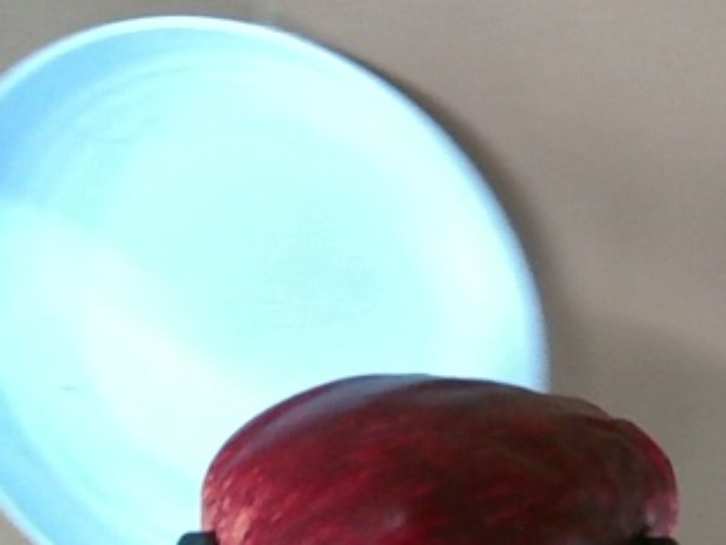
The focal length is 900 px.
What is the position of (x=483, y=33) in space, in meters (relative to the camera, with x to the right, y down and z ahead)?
(0.035, -0.068, 0.254)

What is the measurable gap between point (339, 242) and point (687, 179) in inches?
4.14

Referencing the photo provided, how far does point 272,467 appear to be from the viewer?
5.50 inches

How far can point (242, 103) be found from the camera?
271 mm

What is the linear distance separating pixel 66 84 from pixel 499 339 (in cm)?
14.7

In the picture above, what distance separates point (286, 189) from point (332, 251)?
0.077 feet

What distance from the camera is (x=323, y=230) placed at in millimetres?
278

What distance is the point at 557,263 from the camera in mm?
266

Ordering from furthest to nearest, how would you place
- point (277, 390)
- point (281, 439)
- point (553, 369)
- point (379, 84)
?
1. point (277, 390)
2. point (553, 369)
3. point (379, 84)
4. point (281, 439)

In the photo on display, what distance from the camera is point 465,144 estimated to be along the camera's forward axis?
0.265 metres

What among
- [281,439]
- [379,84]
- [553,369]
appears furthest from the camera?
[553,369]

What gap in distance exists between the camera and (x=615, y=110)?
249 millimetres

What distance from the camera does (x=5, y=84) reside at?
0.905ft

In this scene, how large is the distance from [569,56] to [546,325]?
8.1 centimetres

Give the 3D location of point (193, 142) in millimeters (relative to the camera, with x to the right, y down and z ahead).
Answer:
(-51, -40, 283)

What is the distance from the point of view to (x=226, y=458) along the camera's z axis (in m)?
0.151

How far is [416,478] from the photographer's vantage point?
128 mm

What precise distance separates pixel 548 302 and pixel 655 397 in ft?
0.147

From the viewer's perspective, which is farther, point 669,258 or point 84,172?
point 84,172

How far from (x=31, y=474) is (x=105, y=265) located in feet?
0.258

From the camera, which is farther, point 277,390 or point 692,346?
point 277,390

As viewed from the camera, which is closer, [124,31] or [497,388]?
[497,388]

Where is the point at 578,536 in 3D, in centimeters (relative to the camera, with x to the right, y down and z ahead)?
(3.2, 3.9, 12.9)
